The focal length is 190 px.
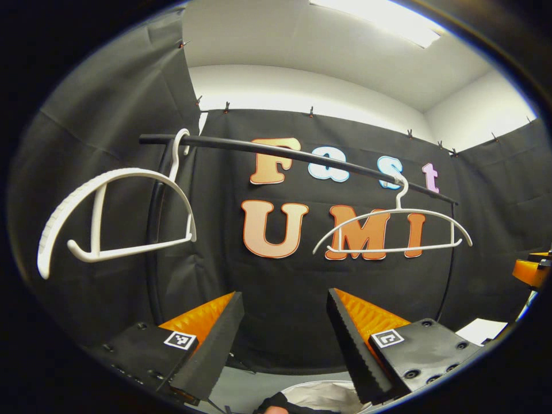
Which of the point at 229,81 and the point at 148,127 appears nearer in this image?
the point at 148,127

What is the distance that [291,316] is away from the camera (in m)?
0.836

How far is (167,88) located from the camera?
524 millimetres

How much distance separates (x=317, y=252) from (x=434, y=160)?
1.173m

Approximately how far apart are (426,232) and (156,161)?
1.451 m

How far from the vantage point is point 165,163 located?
0.223m

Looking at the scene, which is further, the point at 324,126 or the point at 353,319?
the point at 324,126

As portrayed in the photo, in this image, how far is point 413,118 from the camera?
1485 mm

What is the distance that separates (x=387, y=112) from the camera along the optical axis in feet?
4.677

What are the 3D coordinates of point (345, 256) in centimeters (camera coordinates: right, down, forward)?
(35.0, 28.4, 84.7)

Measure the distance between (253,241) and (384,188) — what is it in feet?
2.525

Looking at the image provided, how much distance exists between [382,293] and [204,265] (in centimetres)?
99.4

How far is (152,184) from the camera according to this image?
0.621 metres

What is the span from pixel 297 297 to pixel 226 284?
0.391m

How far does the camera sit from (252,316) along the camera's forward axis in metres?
0.863

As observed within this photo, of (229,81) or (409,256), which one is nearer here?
(409,256)

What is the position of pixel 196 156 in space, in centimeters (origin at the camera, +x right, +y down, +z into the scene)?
(-44.6, -32.2, 92.4)

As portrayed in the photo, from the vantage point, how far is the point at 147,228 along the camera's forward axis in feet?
0.634

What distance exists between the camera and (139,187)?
0.546 meters

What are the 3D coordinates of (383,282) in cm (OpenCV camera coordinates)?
(58.4, 46.8, 80.5)

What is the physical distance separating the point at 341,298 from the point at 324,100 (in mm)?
1730

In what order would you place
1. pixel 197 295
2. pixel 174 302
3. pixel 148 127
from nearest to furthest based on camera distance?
1. pixel 148 127
2. pixel 174 302
3. pixel 197 295

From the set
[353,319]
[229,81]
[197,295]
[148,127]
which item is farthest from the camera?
[229,81]
